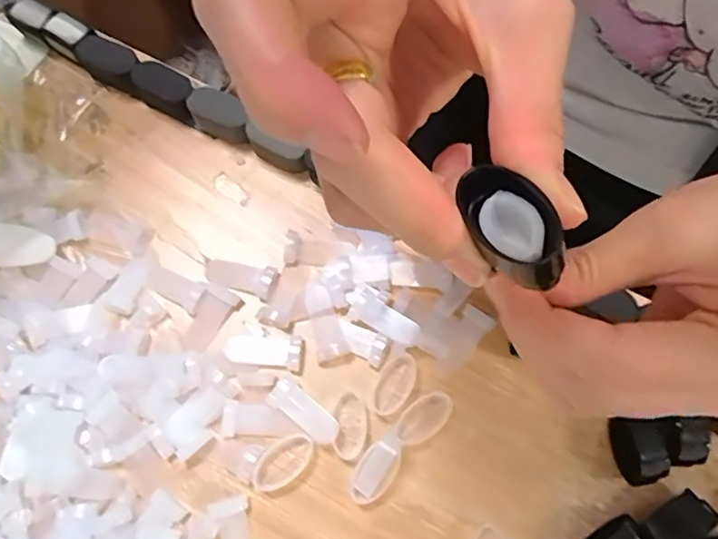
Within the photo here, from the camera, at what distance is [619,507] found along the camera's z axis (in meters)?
0.263

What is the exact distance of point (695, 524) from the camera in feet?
0.810

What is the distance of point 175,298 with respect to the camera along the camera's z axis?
29.8 cm

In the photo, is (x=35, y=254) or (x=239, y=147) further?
(x=239, y=147)

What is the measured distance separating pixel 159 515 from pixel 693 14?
316mm

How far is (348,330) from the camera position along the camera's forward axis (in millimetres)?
289

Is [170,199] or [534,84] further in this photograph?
[170,199]

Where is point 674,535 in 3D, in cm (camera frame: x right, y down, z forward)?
(14.1, 11.9, 24.5)

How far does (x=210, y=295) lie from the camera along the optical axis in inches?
11.58

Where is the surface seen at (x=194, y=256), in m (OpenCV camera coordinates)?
(-0.090, -0.007, 0.307)

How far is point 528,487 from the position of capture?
266mm

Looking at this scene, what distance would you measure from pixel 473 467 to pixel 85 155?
274mm

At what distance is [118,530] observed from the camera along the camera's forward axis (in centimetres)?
25.0

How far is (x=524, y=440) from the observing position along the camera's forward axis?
27.6 centimetres

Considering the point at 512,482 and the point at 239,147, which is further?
the point at 239,147

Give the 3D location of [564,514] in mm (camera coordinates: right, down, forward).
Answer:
(98, 117, 263)

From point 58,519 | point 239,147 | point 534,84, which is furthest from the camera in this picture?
point 239,147

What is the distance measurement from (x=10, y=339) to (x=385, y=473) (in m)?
0.200

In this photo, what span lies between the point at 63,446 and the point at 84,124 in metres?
0.183

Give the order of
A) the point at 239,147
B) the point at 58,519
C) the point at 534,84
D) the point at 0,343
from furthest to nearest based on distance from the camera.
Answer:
the point at 239,147, the point at 0,343, the point at 58,519, the point at 534,84

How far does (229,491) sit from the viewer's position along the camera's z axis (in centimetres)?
26.7

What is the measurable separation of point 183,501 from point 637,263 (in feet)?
0.729

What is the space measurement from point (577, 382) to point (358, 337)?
0.128 m
